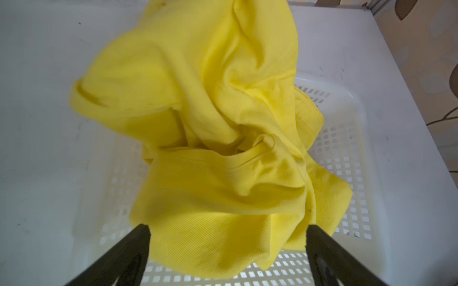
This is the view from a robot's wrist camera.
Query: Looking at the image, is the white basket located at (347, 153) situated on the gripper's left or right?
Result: right
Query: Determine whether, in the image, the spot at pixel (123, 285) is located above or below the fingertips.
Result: below
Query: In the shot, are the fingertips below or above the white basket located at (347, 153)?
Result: below
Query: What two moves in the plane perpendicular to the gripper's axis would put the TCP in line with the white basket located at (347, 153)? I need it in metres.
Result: 0.196 metres right / 0.047 metres down
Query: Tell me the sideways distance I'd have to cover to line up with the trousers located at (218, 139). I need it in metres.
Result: 0.012 metres left
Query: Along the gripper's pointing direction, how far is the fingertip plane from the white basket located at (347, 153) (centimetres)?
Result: 16.4 centimetres
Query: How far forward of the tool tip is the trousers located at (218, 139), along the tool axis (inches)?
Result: 4.2 inches
